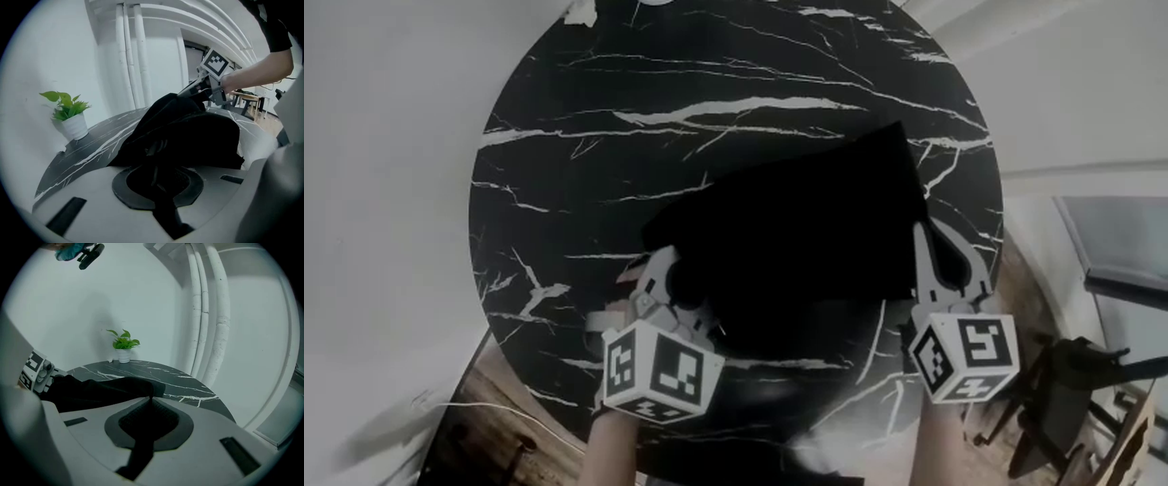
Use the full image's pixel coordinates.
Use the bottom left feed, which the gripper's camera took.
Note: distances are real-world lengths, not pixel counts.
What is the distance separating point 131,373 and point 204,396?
32.2cm

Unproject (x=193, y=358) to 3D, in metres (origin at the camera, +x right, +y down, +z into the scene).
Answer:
(0.312, -0.036, 0.486)

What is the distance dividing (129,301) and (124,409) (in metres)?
0.646

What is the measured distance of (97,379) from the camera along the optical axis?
274 millimetres

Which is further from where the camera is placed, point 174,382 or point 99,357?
point 99,357

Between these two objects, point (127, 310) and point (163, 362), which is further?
point (163, 362)

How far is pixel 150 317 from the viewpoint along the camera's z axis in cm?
55.1

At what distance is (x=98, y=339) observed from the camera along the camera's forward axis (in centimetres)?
42.3

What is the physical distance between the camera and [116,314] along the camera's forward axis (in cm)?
42.5

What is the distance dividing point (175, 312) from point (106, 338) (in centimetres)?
71.3

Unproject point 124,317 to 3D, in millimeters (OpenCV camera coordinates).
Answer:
(-200, -338, 460)

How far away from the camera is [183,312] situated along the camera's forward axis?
2.163 ft

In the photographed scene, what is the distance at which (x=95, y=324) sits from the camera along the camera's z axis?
0.379 metres

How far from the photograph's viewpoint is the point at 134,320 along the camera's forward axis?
19.74 inches

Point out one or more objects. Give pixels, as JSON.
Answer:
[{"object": "bag", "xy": [95, 390]}]

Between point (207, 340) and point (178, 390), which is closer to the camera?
point (178, 390)

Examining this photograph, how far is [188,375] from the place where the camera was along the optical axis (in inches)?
13.44

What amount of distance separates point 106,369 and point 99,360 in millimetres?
174
